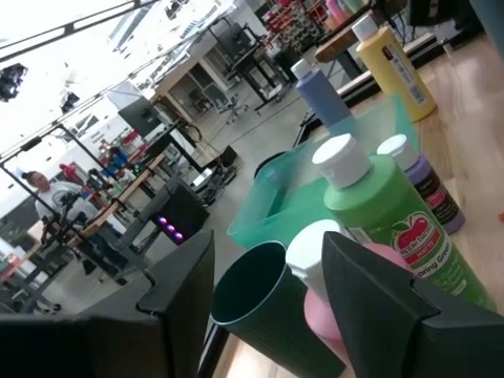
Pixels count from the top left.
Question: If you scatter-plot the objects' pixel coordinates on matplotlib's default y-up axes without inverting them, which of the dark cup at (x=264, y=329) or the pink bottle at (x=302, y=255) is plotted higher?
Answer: the dark cup

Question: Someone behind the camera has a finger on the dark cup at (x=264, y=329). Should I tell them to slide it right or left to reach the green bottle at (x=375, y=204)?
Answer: right

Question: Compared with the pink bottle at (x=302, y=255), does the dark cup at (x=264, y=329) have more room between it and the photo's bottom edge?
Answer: no

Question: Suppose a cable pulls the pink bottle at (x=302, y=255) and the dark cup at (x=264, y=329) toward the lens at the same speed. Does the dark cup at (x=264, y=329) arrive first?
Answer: no

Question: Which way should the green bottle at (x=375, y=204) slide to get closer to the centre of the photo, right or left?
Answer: left

